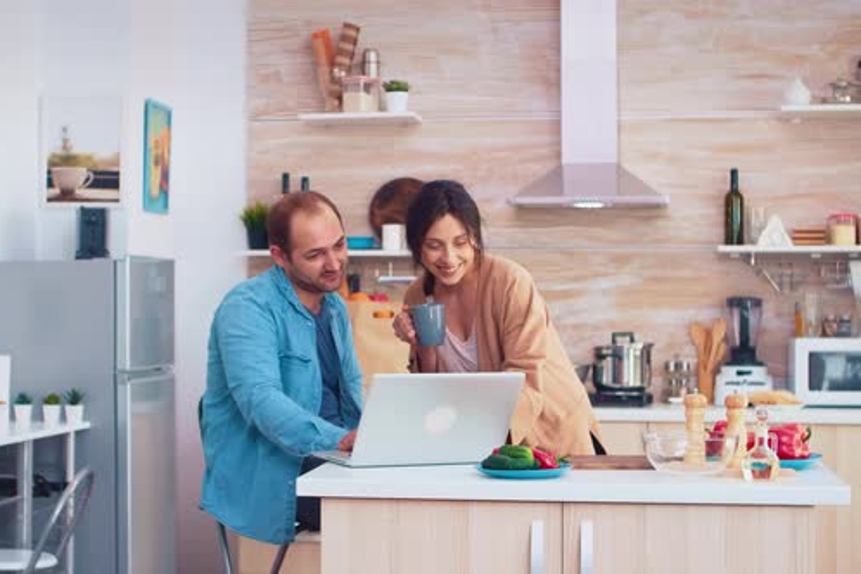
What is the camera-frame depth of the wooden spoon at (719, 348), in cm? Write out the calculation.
Edges: (718, 319), (718, 369)
True span parallel to the image plane ≈ 20.7 cm
Span in pixels = 369 - 319 = 50 px
Focal length ≈ 1530 px
Distance from the camera = focal length * true span / span in pixels = 1530 * 20.7 / 50 = 633.4 cm
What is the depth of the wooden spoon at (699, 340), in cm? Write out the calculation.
Edges: (694, 321), (703, 357)
True span parallel to the image plane ≈ 15.6 cm
Span in pixels = sqrt((703 - 694)^2 + (357 - 321)^2) = 37 px
Distance from the camera = focal length * true span / span in pixels = 1530 * 15.6 / 37 = 645.1 cm
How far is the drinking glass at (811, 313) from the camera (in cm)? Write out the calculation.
Edges: (811, 291), (813, 336)
True span parallel to the image plane ≈ 18.6 cm
Span in pixels = sqrt((813 - 811)^2 + (336 - 291)^2) = 45 px
Distance from the camera = focal length * true span / span in pixels = 1530 * 18.6 / 45 = 632.4 cm
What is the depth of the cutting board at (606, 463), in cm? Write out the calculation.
Edges: (570, 462), (649, 462)
True span parallel to the image plane ≈ 16.2 cm
Span in pixels = 649 - 570 = 79 px
Distance from the camera = focal length * true span / span in pixels = 1530 * 16.2 / 79 = 313.7 cm
